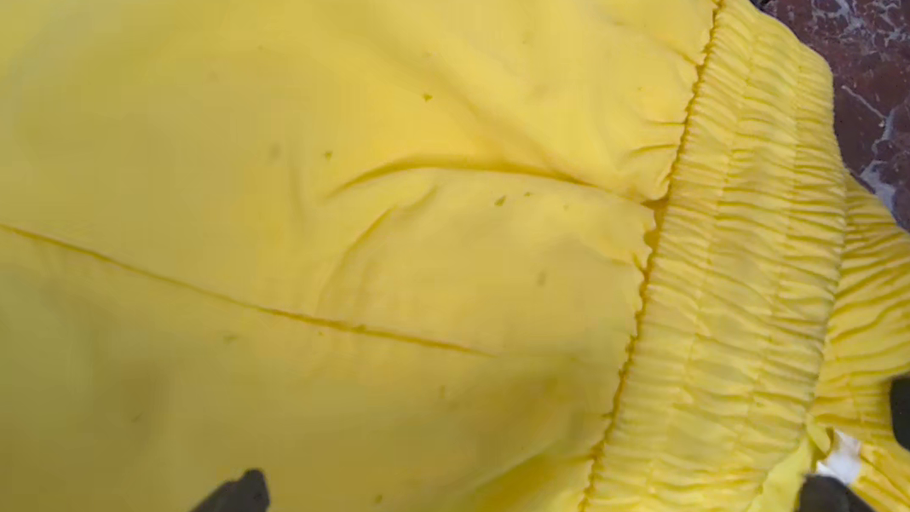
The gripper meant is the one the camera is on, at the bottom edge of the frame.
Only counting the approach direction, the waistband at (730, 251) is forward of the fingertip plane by 0.065 m.
